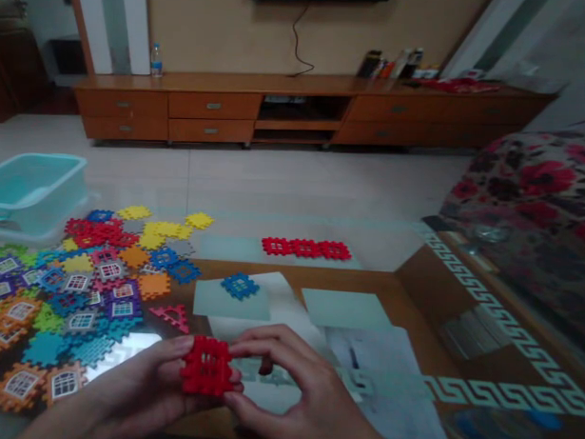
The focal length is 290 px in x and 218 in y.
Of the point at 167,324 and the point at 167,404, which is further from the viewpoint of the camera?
the point at 167,324

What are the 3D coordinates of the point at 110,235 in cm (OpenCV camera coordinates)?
(-35.4, 4.6, 51.9)

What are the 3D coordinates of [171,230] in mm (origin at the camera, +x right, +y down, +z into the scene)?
(-247, 33, 584)

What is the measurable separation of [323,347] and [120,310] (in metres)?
0.436

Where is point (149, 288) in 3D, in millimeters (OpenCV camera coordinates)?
(-229, 154, 452)

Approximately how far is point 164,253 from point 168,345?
318 millimetres

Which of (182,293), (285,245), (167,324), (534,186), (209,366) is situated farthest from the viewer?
(534,186)

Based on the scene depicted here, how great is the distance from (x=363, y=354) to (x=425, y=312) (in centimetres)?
24.3

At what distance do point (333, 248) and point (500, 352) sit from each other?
1.554 feet

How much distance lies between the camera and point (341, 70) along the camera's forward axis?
1.999 meters

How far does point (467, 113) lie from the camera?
6.450 feet

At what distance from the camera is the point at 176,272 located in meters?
0.499

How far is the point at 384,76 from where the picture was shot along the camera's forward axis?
2.103 m

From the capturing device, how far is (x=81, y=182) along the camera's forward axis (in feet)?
1.780

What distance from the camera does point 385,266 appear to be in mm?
1271

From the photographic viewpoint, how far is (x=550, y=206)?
113.6 cm

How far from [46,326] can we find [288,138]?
1.851 metres

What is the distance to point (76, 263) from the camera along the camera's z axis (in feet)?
1.393

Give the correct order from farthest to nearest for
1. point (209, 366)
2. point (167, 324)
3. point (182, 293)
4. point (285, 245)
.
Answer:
point (285, 245)
point (182, 293)
point (167, 324)
point (209, 366)

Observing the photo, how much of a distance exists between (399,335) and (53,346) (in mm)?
807

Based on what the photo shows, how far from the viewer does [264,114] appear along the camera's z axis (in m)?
1.765

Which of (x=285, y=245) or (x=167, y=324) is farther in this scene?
(x=285, y=245)

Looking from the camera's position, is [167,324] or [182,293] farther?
[182,293]
